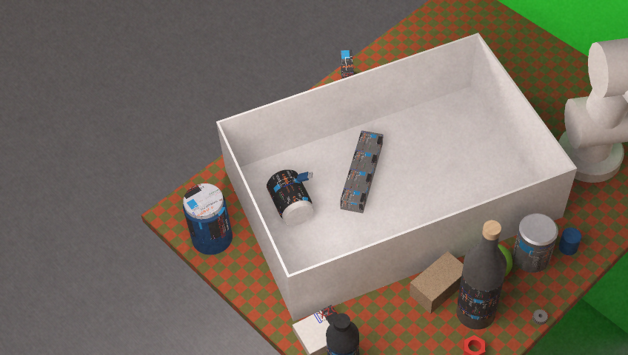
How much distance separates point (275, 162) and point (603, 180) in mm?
700

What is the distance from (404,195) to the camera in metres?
2.03

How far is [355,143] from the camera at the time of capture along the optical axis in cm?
211.9

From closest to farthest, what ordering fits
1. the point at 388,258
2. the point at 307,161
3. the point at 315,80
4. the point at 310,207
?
the point at 388,258 < the point at 310,207 < the point at 307,161 < the point at 315,80

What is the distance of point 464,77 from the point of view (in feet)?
7.11

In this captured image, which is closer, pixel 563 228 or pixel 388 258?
pixel 388 258

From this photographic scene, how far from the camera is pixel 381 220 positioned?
6.549 ft

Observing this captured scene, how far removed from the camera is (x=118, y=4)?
3.75 metres

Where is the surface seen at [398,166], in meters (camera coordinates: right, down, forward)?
(0.183, -0.023, 2.075)

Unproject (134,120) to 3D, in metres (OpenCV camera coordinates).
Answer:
(-0.637, -0.203, 3.400)

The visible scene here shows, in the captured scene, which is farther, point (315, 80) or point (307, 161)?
point (315, 80)

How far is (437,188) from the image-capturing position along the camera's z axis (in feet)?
6.68

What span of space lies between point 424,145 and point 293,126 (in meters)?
0.29

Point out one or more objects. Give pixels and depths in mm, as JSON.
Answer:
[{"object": "nut", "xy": [474, 342], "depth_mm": 1814}, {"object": "bottle", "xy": [342, 336], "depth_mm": 1689}]

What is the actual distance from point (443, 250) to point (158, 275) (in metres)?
1.36

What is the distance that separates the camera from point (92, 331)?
2912 millimetres

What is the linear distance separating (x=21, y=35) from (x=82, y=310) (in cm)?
126.7

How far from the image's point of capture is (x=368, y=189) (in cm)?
202.0
